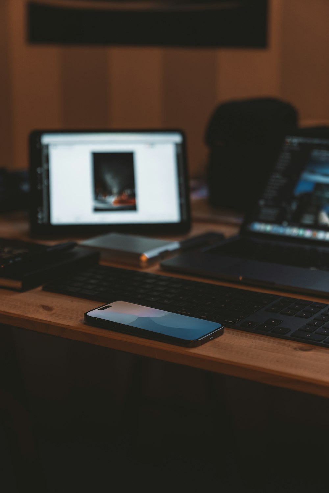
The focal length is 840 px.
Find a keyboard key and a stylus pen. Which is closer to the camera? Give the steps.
Keyboard key: at (308, 336), depth ≈ 91.8 cm
Stylus pen: at (60, 247), depth ≈ 117.1 cm
Comparison: 91.8 < 117.1
Closer to the camera: keyboard key
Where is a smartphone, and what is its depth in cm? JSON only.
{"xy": [154, 324], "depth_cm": 94.9}
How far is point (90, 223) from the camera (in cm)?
138.5
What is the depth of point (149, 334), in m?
0.931
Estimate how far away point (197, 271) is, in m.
1.136
